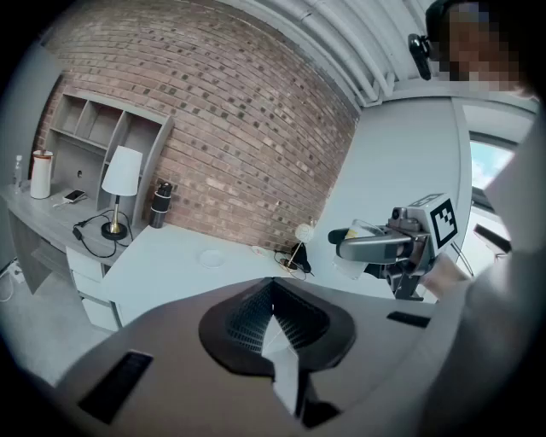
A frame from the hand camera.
<question>Which of the spot located at [212, 255] and the spot located at [348, 268] is at the greater distance from the camera?</question>
<answer>the spot located at [212, 255]</answer>
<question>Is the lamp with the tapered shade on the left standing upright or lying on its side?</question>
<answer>Standing upright</answer>
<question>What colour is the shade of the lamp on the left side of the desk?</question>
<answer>The lamp's shade is white.</answer>
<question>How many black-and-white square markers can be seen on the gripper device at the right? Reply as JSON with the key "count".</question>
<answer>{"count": 1}</answer>
<question>What distance is the point at [287, 235] from the camera at? Round it.</question>
<answer>roughly 116 cm</answer>
<question>I need the actual distance from the point at [277, 125] to the point at [287, 235], not the on-screen one. Round it.</question>
<answer>roughly 91 cm</answer>
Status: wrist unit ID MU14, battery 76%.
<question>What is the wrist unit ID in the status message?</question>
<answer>The wrist unit ID is MU14.</answer>
